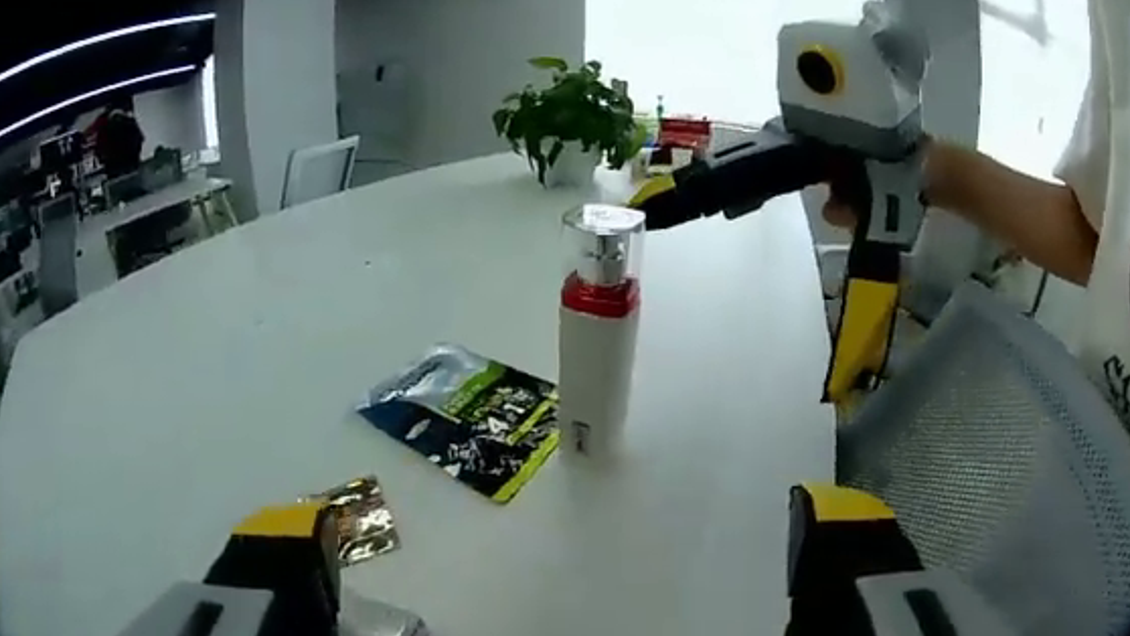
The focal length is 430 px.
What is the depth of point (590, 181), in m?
1.091
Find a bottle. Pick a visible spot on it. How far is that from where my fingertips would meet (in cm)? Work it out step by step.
Where the fingertips would meet: pixel (549, 462), depth ≈ 12.4 cm
Bottle: pixel (600, 233), depth ≈ 20.4 cm
Forward = object depth − fingertip depth = 20.4 − 12.4 = 8.0 cm
Right of the fingertips ≈ 2.3 cm
Down from the fingertips ≈ -8.1 cm
Distance = √(forward² + right² + down²) = √(8.0² + 2.3² + (-8.1)²) = 11.6 cm
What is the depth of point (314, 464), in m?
0.254
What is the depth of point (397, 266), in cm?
58.0
